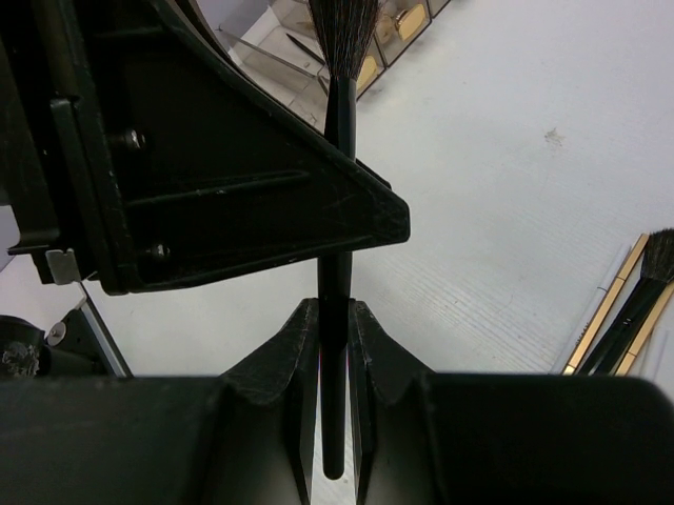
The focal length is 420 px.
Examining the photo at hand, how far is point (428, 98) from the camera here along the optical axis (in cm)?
43.2

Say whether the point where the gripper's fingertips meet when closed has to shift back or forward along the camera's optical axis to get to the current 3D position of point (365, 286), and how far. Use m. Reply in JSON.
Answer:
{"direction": "forward", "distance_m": 0.222}

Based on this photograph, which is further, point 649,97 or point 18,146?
point 649,97

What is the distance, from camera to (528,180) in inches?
13.86

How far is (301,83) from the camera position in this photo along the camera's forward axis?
1.558 ft

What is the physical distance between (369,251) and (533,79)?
228 millimetres

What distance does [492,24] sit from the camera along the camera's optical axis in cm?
43.9

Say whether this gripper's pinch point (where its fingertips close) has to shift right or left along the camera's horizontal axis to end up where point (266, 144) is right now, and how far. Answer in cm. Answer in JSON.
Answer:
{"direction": "left", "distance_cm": 1.8}

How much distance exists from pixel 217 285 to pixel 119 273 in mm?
343

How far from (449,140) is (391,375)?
0.36 m

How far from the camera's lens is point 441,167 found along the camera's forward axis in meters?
0.39

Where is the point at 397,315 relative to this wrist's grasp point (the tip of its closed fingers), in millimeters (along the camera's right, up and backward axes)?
(54, -33, -200)

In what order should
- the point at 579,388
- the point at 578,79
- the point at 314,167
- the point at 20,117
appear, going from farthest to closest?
the point at 578,79, the point at 314,167, the point at 20,117, the point at 579,388

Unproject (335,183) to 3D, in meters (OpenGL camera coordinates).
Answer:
(0.001, 0.019, -0.119)

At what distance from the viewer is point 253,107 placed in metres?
0.11

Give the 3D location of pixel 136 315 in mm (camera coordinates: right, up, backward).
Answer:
(-224, -73, -469)

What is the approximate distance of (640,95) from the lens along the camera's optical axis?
1.127 feet

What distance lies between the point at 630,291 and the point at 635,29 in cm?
25.0

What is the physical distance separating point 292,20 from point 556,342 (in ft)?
1.68

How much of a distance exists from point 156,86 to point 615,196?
34.1cm

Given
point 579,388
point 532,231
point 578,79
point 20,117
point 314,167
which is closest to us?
point 579,388

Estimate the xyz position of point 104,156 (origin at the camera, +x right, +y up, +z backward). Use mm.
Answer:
(-54, 22, -97)

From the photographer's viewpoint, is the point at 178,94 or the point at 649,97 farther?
the point at 649,97

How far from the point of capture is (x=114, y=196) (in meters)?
0.10

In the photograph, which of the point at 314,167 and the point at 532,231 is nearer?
the point at 314,167

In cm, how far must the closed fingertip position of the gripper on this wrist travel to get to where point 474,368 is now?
20.2

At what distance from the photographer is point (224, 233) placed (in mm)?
116
